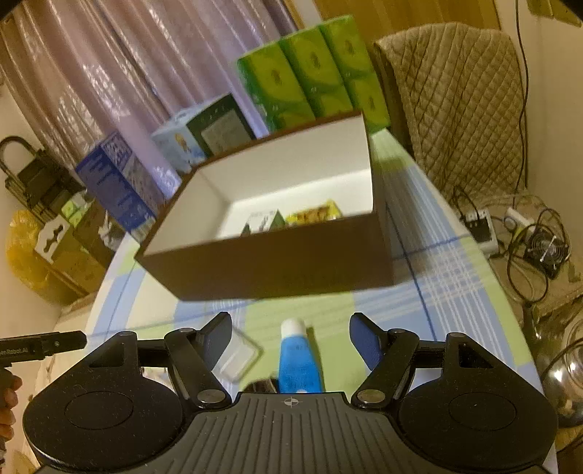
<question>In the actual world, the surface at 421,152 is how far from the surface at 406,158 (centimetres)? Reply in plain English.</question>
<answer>Close to 20.4 cm.</answer>
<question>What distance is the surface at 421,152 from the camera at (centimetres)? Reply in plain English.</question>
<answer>58.6 cm.</answer>
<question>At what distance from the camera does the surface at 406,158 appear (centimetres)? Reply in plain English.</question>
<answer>Somewhere near 43.7 cm.</answer>
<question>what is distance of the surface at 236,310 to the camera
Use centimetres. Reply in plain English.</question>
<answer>That's 37.2 cm.</answer>
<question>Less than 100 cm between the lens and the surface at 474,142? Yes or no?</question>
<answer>Yes.</answer>
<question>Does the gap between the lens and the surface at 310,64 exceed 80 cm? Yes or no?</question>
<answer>No.</answer>
